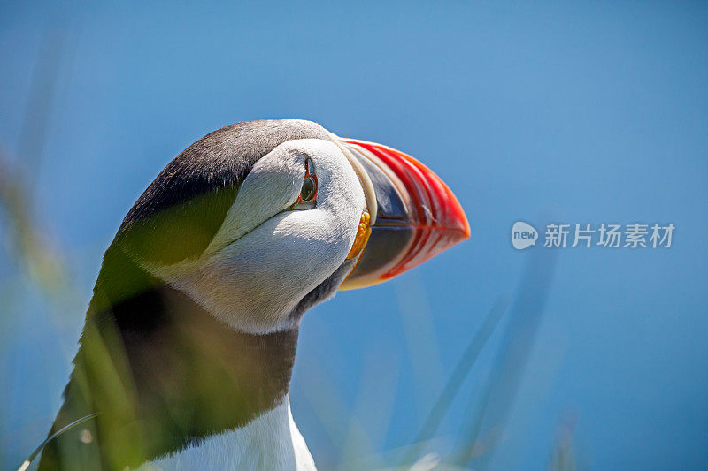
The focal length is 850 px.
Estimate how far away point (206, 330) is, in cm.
21.0
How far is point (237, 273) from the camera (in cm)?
20.6
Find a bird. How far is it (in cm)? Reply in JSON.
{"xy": [237, 292], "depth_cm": 20.8}
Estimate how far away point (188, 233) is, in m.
0.199
